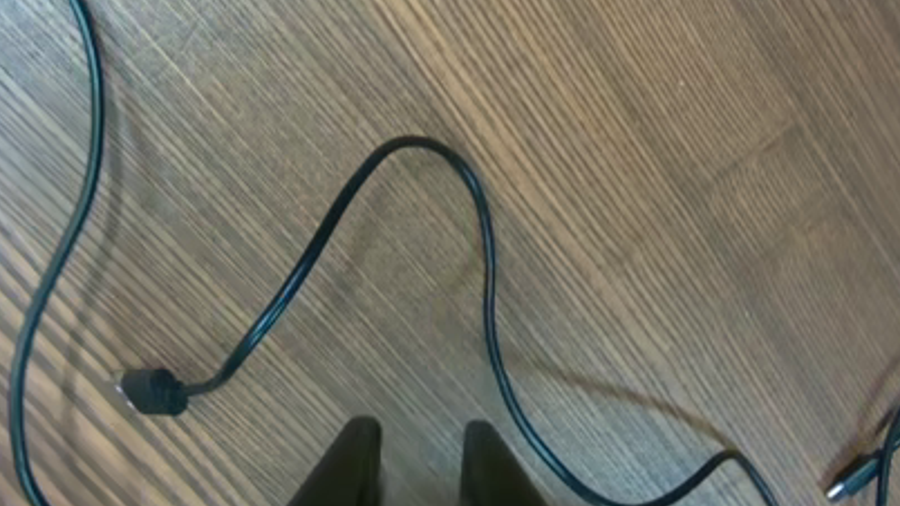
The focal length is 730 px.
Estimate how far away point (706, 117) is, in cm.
24.9
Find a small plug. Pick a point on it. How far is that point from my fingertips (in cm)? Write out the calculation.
Where the fingertips would meet: pixel (422, 459), depth ≈ 9.5 cm
Small plug: pixel (155, 392), depth ≈ 21.9 cm
Forward = object depth - fingertip depth = 21.9 - 9.5 = 12.4 cm
Right of the fingertips ≈ -8.2 cm
Down from the fingertips ≈ 2.4 cm
Straight-line distance = √(forward² + right² + down²) = √(12.4² + (-8.2)² + 2.4²) = 15.1 cm
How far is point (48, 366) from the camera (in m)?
0.213
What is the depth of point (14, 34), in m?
0.198
